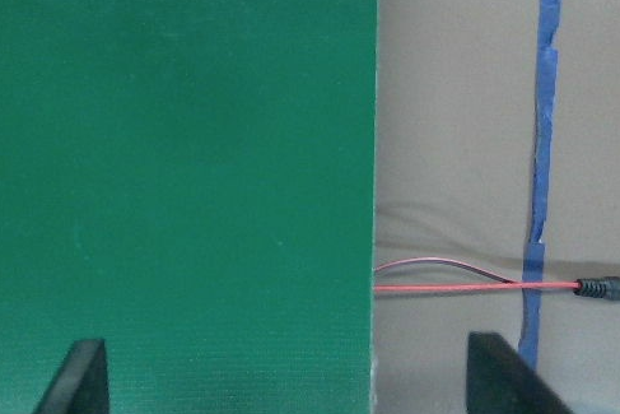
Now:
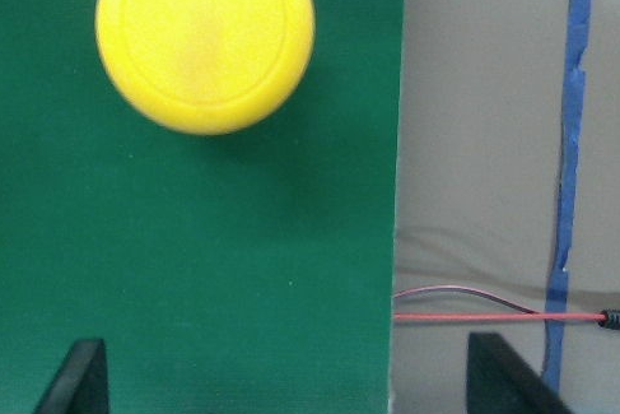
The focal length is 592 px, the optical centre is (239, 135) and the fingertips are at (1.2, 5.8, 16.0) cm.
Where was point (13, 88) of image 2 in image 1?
[7, 75]
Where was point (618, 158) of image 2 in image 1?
[590, 133]
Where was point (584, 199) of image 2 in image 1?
[559, 173]
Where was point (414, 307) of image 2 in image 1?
[395, 279]
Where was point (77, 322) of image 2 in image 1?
[76, 311]
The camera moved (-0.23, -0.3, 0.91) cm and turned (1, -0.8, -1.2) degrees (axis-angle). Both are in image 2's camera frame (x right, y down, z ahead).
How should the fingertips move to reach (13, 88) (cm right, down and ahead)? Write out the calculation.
Same point in image 1: (7, 75)
Lens distortion: small
Without the rotation = (7, 75) rotated by (-1, 0.8, 1.2) degrees = (18, 81)
Shift in y = 81 - 88 = -7 px, too small to triangulate
Depth by eye ≈ 17.0 cm
Right of the camera = (x - centre x) × depth / focal length = (13 - 239) × 17.0 / 592 = -6.5 cm
Down from the camera = (y - centre y) × depth / focal length = (88 - 135) × 17.0 / 592 = -1.3 cm
From the fingertips = (right, down, depth) - fingertips = (-6.5, -1.3, 17.0) - (1.2, 5.8, 16.0) = (-7.7, -7.1, 1.0) cm
Between the fingers? no
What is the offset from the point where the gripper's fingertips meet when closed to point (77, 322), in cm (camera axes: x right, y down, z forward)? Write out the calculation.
Same point in image 1: (76, 311)
Lens distortion: small
Without the rotation = (76, 311) rotated by (-1, 0.8, 1.2) degrees = (80, 318)
Shift in y = 318 - 322 = -4 px, too small to triangulate
Depth by eye ≈ 18.0 cm
Right of the camera = (x - centre x) × depth / focal length = (77 - 239) × 18.0 / 592 = -4.9 cm
Down from the camera = (y - centre y) × depth / focal length = (322 - 135) × 18.0 / 592 = 5.7 cm
From the fingertips = (right, down, depth) - fingertips = (-4.9, 5.7, 18.0) - (1.2, 5.8, 16.0) = (-6.1, -0.1, 2.0) cm
Between the fingers? no
